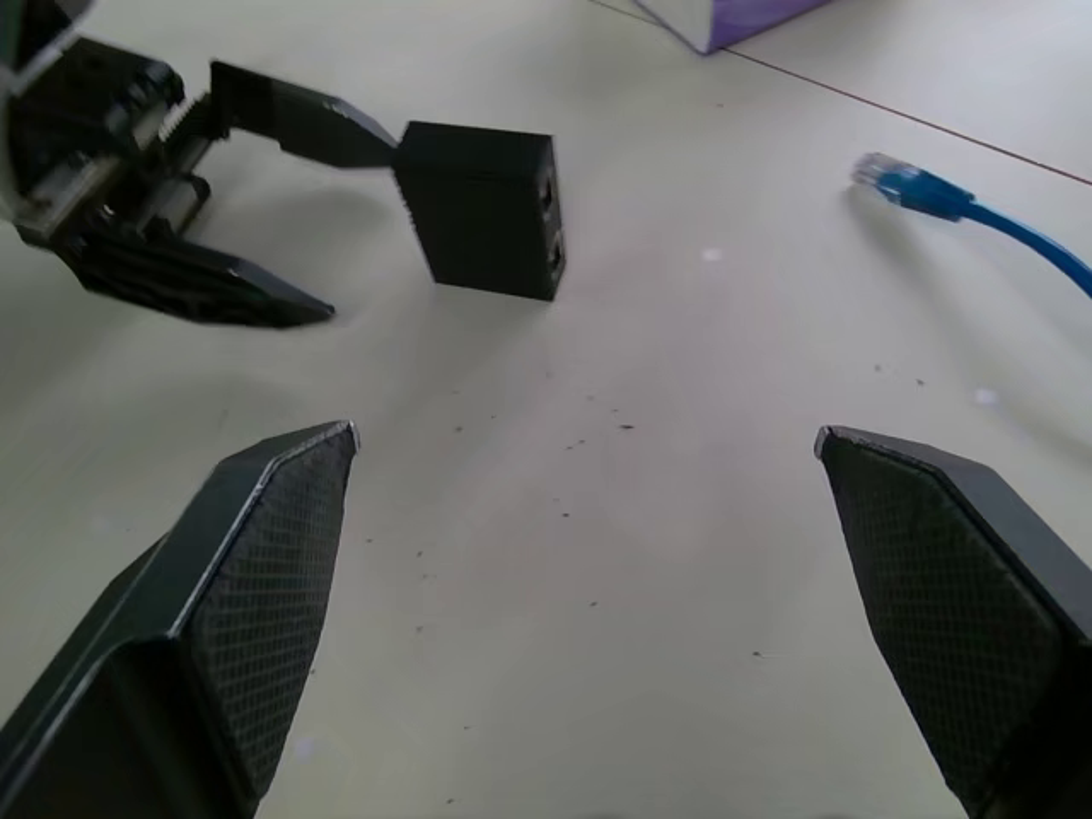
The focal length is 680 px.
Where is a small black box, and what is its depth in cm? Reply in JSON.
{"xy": [480, 188], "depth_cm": 19.6}
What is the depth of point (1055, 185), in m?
0.219
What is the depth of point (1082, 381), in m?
0.183
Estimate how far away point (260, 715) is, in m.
0.067
